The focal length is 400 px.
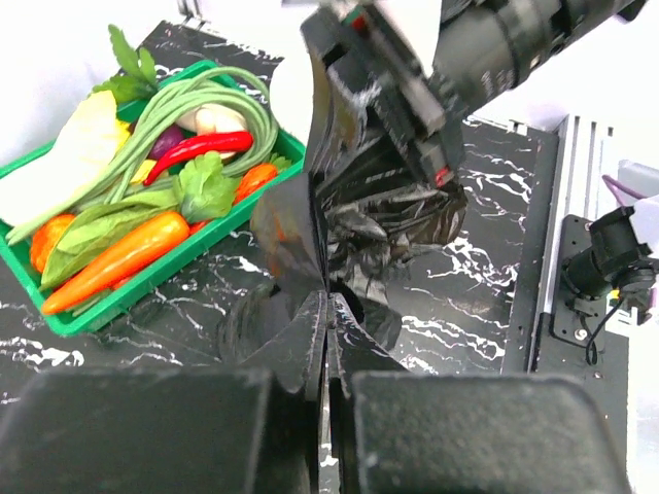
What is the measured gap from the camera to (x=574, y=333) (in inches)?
20.85

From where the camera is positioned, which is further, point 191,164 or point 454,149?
point 191,164

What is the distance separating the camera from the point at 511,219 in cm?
60.7

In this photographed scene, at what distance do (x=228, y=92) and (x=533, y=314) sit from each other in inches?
20.51

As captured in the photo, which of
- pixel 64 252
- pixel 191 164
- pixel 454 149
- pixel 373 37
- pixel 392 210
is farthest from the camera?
pixel 191 164

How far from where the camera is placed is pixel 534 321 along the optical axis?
54.9 centimetres

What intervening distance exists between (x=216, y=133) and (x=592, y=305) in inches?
22.30

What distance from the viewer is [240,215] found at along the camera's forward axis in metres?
0.529

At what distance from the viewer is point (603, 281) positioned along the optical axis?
0.509m

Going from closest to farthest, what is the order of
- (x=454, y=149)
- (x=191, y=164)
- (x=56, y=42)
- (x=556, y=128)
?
(x=454, y=149)
(x=191, y=164)
(x=56, y=42)
(x=556, y=128)

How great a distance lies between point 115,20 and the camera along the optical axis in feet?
2.047

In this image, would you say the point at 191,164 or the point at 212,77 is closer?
the point at 191,164

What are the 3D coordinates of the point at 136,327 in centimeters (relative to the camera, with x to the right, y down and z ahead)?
(-24.3, 9.6, 49.8)

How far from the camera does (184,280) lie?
52.8cm

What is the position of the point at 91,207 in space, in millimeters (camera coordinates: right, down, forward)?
(-301, -55, 500)

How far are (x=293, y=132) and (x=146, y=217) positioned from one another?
219 millimetres

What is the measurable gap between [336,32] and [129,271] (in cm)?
40.4

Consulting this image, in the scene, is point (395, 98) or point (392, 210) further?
point (392, 210)

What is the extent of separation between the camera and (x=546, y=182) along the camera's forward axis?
0.646 metres

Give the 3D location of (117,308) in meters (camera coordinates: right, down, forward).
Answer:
(-0.255, 0.069, 0.477)

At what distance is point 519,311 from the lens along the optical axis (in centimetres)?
55.2

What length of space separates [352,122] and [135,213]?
409 mm

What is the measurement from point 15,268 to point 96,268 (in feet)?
0.318
